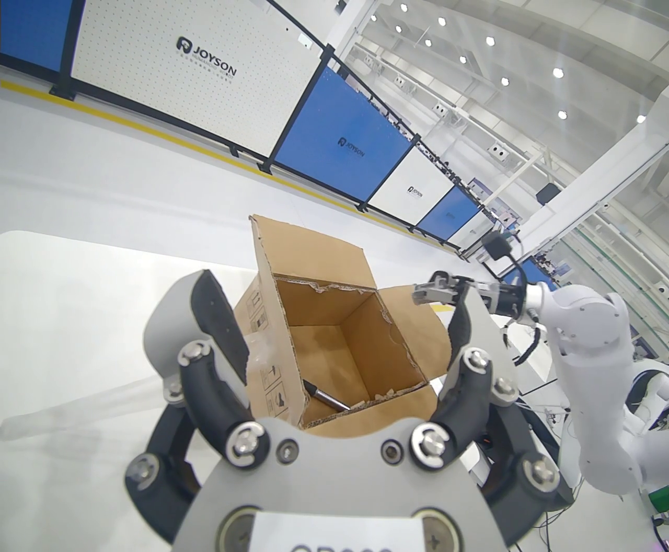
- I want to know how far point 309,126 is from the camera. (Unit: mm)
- 2263 mm
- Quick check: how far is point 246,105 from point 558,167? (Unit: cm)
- 711.9 cm
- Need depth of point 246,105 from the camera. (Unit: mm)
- 1934 mm
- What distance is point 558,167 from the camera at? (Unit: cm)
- 563.4 cm
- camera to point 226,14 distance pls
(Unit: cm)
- 146.3 cm
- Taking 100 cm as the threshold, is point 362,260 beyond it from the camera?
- no
